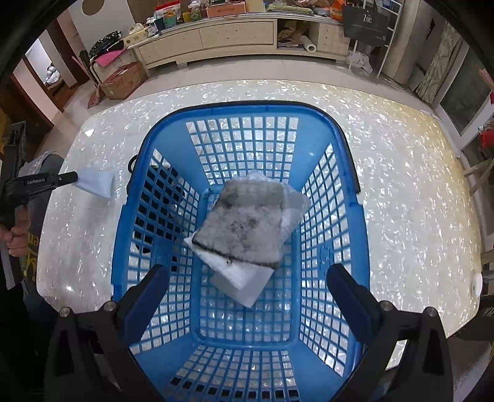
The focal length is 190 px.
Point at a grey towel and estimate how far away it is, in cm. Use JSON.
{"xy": [240, 229], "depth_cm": 18.8}
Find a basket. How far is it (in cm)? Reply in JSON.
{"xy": [203, 346], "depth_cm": 19.1}
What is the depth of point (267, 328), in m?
0.206
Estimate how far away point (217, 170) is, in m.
0.239
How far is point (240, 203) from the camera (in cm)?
20.5
